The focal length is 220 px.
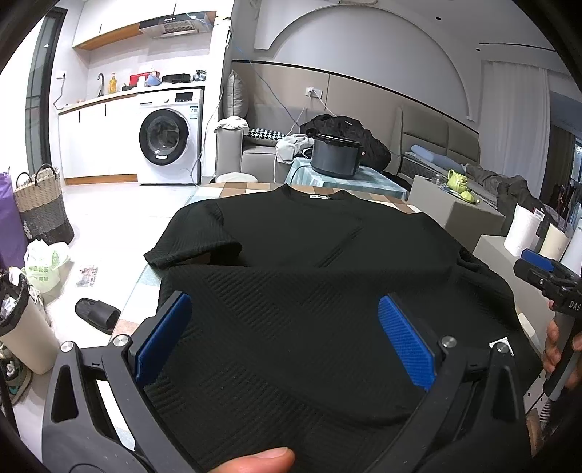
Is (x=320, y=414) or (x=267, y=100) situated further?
(x=267, y=100)

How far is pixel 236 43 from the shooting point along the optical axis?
1966mm

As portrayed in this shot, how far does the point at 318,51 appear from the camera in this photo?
2.145 metres

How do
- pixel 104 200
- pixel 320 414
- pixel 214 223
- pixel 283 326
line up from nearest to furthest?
pixel 320 414, pixel 283 326, pixel 214 223, pixel 104 200

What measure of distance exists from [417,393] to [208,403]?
272 millimetres

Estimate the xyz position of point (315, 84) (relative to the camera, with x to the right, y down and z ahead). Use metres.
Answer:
(0.396, -1.853, 2.350)

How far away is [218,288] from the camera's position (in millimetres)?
324

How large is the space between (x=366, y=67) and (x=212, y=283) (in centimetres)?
325.0

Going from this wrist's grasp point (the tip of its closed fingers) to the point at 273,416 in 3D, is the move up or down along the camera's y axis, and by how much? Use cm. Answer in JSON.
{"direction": "down", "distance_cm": 16.9}

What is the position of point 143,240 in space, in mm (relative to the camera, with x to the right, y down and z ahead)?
(-928, 57, 1272)

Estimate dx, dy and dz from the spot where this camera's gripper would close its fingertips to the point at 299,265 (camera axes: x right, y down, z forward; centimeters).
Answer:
(3.1, 3.1, 30.1)

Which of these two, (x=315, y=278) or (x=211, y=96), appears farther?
(x=211, y=96)

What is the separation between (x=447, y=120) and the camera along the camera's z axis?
2607 millimetres

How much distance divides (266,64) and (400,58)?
1.981 m

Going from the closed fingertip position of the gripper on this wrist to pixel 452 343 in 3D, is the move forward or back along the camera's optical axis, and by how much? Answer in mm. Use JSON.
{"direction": "back", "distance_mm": 70}

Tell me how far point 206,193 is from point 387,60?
3237 mm

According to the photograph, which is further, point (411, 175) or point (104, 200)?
point (411, 175)

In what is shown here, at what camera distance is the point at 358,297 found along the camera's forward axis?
0.373m

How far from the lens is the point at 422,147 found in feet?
8.985

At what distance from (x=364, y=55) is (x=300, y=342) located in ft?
10.994

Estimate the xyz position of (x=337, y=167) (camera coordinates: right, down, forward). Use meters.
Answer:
(0.336, -0.408, 1.343)

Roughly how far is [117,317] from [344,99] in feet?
10.242

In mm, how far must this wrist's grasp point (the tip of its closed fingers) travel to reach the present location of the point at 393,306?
64

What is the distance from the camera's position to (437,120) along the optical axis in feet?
8.549

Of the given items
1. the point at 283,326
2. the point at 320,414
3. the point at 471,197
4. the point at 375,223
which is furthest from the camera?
the point at 471,197

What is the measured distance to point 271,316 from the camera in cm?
31.7

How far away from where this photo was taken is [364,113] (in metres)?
2.570
